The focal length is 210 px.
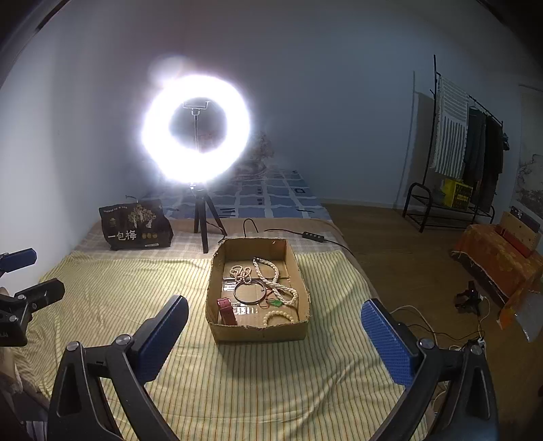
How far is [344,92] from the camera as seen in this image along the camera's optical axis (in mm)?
1449

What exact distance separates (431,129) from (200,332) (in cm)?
259.6

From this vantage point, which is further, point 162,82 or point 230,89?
point 162,82

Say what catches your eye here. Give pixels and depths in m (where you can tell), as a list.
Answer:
- dark bangle (249,291)
- black tripod (201,212): 0.574 m
- pearl bracelet (279,316)
- yellow striped cloth (118,291): 0.399 m
- long pearl necklace (271,274)
- beaded strand (242,273)

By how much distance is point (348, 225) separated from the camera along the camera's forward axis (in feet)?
5.127

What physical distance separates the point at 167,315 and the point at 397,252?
1.479 metres

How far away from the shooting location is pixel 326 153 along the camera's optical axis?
174.0cm

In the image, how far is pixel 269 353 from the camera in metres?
0.316

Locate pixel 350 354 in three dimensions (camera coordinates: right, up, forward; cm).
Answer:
(13.7, -20.9, 30.8)

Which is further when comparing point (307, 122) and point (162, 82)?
point (307, 122)

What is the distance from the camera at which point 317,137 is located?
1.665 meters

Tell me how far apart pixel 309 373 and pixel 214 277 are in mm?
260

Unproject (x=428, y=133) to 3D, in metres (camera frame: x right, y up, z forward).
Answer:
(1.678, 1.111, 1.587)

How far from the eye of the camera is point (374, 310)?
91 mm

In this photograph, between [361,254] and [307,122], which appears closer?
[361,254]

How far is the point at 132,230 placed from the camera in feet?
1.770

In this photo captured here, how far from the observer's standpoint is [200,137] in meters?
0.481

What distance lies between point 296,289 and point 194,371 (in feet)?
0.849
